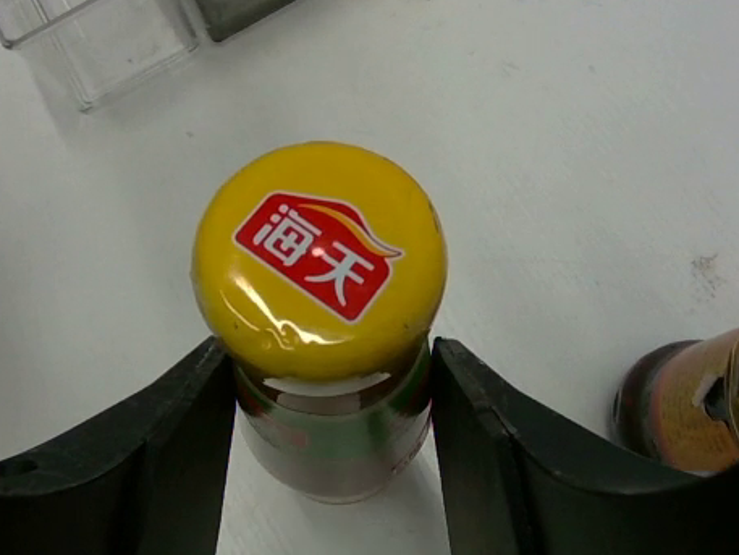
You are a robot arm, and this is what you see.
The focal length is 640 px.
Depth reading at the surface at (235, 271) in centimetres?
~8.2 centimetres.
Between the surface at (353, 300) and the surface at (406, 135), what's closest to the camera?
The surface at (353, 300).
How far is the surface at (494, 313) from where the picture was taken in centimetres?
~28.5 centimetres.
